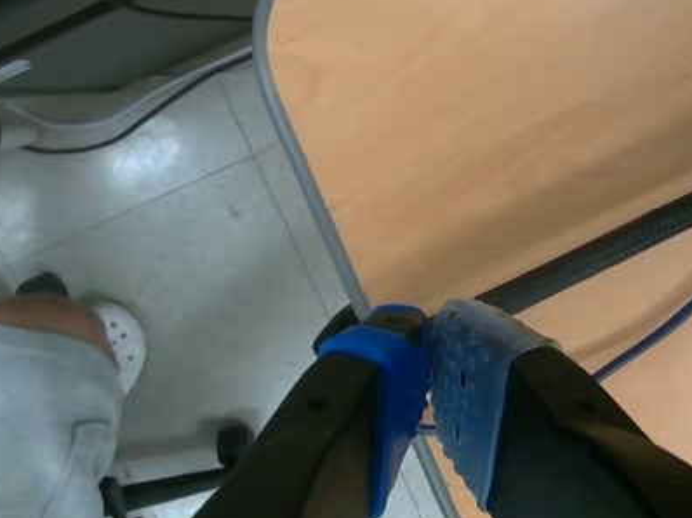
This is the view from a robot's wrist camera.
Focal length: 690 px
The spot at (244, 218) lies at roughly 44in from the camera.
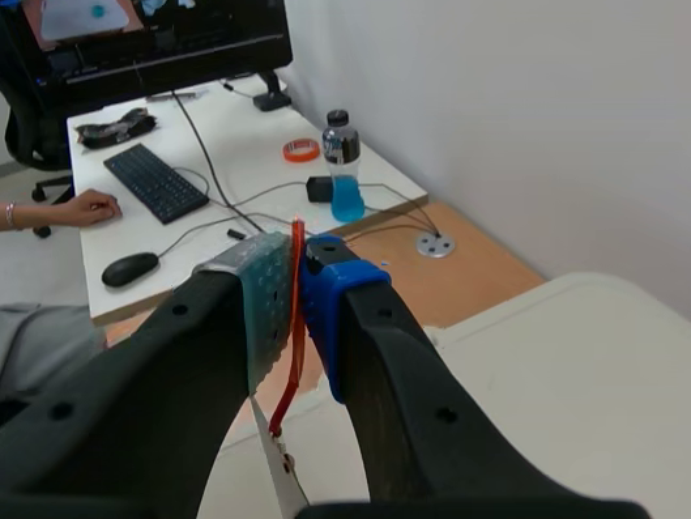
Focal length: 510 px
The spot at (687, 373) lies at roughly 18in from the camera.
